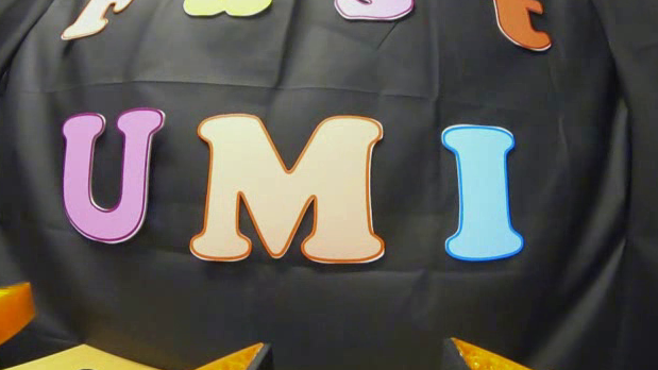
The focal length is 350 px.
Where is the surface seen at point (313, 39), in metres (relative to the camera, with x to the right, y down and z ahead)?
(-0.042, -0.367, 0.696)

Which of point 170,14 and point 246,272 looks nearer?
point 246,272

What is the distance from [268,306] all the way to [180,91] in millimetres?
509

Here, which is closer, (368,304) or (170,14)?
(368,304)

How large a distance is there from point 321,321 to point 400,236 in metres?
0.228

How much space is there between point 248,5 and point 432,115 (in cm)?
52.3

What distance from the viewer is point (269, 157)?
2.021ft

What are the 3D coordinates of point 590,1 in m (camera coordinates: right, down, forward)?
(0.933, -0.791, 0.784)

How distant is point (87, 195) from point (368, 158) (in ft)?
1.869

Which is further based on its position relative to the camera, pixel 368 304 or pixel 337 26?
pixel 337 26

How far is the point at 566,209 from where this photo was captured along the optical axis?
605mm

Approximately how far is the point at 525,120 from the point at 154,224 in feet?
2.670

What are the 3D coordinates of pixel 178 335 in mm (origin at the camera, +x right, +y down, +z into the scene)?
(-311, 335, 571)

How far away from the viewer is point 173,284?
22.70 inches

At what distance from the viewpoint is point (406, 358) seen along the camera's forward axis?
55.9 centimetres

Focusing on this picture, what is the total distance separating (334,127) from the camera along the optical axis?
63.7 centimetres

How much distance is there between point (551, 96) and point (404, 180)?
47.1 cm

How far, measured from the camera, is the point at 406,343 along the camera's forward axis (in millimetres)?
563

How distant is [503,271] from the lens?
57.9cm

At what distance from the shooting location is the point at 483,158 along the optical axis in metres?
0.626

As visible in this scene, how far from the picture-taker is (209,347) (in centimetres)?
56.9
